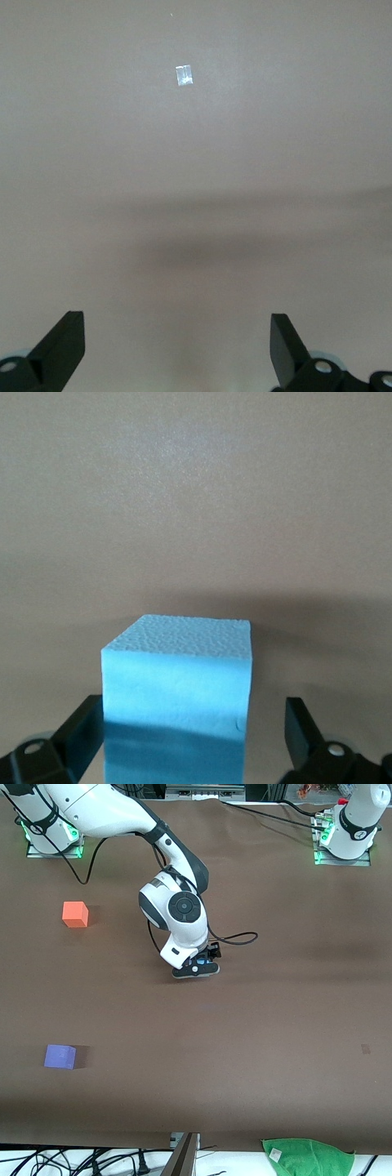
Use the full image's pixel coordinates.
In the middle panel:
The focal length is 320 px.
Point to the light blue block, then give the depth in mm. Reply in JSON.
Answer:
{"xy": [177, 694], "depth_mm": 123}

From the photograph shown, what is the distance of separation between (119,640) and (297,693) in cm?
10.8

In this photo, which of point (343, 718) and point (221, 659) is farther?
point (343, 718)

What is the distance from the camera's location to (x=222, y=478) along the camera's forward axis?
0.165 metres

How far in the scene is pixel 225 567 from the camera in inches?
6.77

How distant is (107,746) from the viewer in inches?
5.13

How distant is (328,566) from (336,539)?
0.015m

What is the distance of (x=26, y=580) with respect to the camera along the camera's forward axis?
187mm

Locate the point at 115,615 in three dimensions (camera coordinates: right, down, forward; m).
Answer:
(-0.046, 0.016, 0.184)

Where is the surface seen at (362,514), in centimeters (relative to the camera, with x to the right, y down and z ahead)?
(8.7, -3.8, 15.9)

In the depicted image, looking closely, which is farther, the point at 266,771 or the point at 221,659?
the point at 266,771

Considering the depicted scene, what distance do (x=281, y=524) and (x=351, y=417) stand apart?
0.062 meters

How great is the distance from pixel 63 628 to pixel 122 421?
0.119 metres

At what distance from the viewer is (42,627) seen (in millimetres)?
190

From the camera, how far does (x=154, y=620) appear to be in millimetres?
166

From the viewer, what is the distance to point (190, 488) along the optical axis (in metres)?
0.168

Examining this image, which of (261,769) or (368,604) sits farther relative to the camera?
(261,769)

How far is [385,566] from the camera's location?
0.528ft
